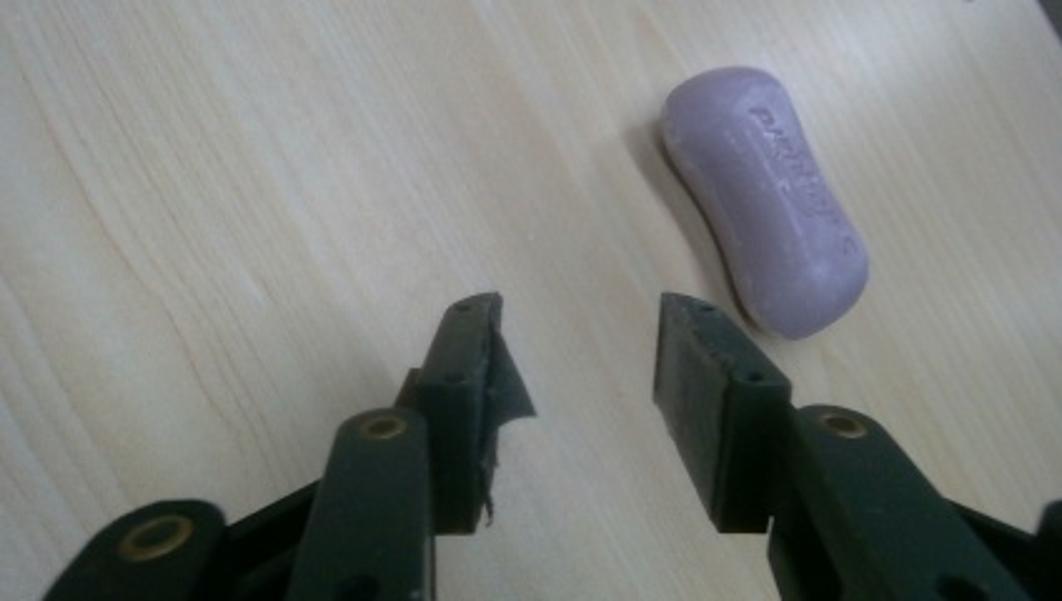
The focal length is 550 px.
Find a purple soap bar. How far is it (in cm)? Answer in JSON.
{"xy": [795, 254], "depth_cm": 16.8}
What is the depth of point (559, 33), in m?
0.19
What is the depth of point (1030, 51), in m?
0.34
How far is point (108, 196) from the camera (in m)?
0.12
